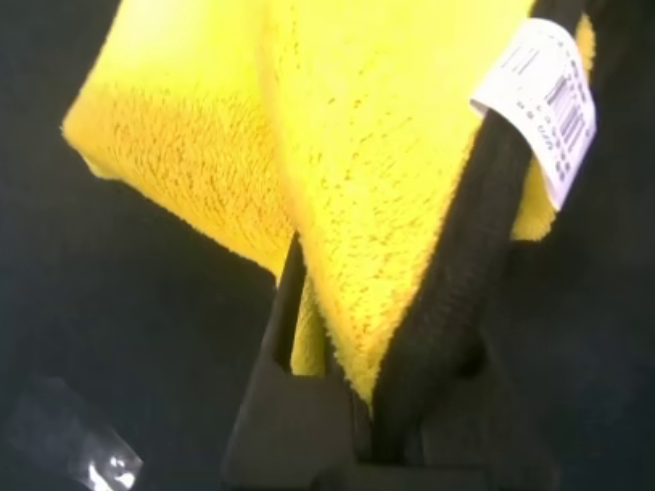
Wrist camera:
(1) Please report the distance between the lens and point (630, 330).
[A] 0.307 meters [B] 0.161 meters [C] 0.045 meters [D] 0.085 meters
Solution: [B]
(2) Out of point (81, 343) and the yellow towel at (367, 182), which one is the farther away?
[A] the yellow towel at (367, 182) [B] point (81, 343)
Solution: [B]
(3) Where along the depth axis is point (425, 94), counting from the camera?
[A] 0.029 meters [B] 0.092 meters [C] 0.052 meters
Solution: [B]
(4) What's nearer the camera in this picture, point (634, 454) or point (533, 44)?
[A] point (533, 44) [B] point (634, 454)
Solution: [A]
